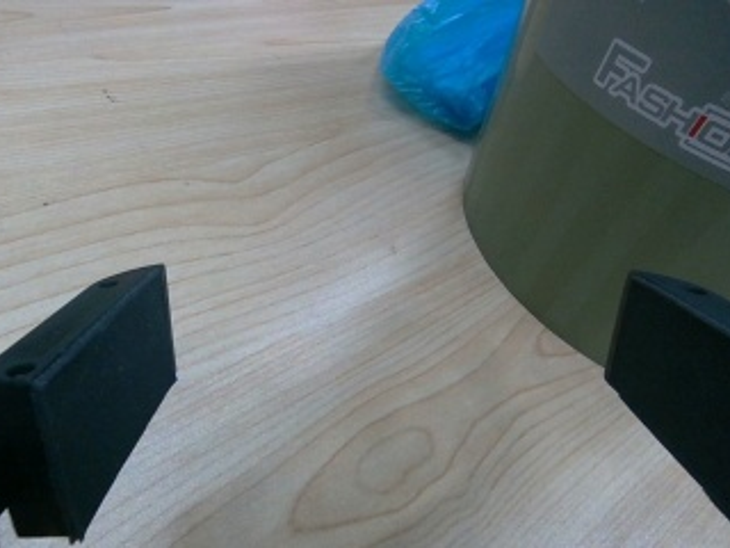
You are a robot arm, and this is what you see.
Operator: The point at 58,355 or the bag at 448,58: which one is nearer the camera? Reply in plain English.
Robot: Comparing how far the point at 58,355 and the bag at 448,58 are from the camera, the nearer is the point at 58,355.
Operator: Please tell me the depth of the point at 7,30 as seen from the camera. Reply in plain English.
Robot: The estimated depth of the point at 7,30 from the camera is 228 millimeters.
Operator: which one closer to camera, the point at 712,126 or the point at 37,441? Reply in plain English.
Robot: Looking at the point at 712,126 and the point at 37,441, what sits nearer the lens is the point at 37,441.
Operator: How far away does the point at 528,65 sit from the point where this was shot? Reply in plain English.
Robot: The distance between the lens and the point at 528,65 is 153 millimeters.
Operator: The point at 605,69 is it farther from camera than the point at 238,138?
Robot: No.
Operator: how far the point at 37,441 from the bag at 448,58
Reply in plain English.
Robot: The estimated distance from the bag at 448,58 to the point at 37,441 is 225 millimeters.
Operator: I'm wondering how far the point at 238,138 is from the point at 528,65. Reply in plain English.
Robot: distance from the point at 528,65 to the point at 238,138 is roughly 119 millimeters
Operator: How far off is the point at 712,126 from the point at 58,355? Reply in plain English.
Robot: The point at 58,355 and the point at 712,126 are 135 millimeters apart.
